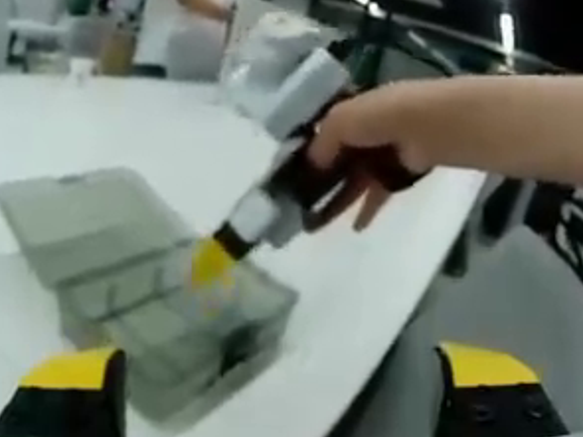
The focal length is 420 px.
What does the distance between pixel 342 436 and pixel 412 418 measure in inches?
2.26

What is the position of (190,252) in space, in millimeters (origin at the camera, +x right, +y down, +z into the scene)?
(-93, 32, 383)

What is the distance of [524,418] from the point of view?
0.07 metres

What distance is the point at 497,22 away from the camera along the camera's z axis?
4.43 m

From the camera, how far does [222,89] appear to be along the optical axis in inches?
51.34

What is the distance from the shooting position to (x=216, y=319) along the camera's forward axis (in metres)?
0.36

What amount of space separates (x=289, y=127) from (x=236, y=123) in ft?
3.00

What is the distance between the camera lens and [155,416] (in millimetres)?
246

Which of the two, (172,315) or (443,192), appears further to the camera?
(443,192)

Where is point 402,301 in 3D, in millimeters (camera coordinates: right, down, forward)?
(132, 100, 486)

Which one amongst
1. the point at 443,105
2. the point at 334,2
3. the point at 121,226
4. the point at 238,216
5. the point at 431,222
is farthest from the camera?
the point at 334,2

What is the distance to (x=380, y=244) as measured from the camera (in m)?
0.63

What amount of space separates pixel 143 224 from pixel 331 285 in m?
0.22

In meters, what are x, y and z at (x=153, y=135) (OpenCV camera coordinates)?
(-0.286, -0.168, 0.825)

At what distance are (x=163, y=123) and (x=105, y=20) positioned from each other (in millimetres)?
2534

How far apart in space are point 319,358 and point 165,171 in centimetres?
42.8

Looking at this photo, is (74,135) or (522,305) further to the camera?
(74,135)

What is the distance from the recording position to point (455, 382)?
0.08 m

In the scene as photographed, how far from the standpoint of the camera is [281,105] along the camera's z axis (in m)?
0.26

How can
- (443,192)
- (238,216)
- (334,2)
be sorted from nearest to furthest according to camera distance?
(238,216)
(443,192)
(334,2)

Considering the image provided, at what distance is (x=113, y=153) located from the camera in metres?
0.66

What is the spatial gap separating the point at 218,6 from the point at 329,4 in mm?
3894
